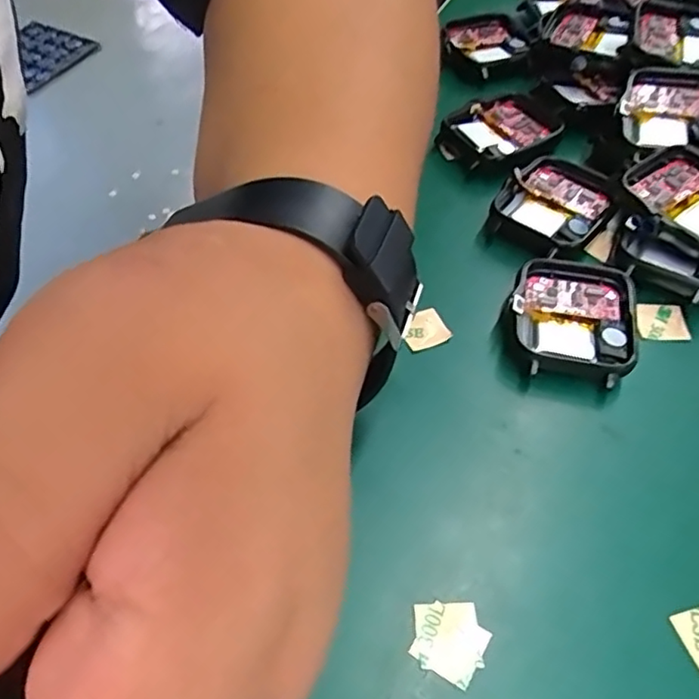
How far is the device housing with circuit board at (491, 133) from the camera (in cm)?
25.3
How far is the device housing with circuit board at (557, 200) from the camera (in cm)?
22.8
